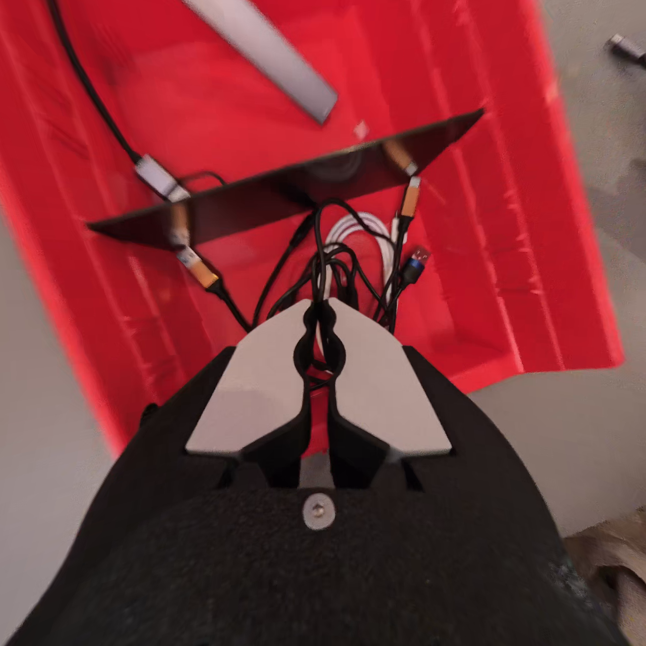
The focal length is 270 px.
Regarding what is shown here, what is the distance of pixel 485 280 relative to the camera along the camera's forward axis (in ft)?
0.567

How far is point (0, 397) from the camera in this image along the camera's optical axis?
18.9 centimetres

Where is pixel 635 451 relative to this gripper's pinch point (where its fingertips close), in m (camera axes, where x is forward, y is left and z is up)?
(0.098, -0.280, -0.124)

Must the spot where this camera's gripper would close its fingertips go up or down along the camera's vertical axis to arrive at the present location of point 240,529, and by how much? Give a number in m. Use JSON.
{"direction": "down", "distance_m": 0.045}

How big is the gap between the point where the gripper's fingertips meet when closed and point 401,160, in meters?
0.100

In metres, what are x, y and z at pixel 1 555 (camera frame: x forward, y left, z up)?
(0.196, 0.232, -0.168)

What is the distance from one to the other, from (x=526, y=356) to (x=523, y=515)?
0.143 metres

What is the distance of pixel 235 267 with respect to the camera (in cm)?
19.9

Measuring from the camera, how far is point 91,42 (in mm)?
165

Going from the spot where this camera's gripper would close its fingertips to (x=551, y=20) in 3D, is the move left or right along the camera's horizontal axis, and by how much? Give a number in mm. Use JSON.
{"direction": "right", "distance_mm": 186}

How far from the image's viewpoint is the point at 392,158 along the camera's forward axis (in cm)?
15.4

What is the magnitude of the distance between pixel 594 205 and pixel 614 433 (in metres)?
0.199

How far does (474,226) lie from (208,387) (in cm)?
17.2

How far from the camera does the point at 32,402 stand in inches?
7.55

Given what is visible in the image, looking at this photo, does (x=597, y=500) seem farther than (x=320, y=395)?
Yes

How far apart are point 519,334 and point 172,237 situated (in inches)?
8.54

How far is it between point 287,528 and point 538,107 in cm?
17.6

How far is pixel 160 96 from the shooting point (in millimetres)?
188

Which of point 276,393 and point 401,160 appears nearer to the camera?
point 276,393

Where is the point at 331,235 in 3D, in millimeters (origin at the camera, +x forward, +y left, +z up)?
(199, -7, 65)

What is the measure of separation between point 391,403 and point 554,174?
5.06 inches

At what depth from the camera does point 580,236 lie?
0.387ft

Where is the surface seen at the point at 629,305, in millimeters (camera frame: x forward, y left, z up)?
(236, -267, 15)

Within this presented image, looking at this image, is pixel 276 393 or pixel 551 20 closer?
pixel 276 393

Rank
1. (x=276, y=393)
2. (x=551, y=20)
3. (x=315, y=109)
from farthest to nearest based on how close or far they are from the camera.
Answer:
(x=551, y=20) → (x=315, y=109) → (x=276, y=393)

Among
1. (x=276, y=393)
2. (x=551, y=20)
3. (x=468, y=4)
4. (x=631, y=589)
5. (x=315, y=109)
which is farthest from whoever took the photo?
(x=631, y=589)

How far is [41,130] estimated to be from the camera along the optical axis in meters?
0.114
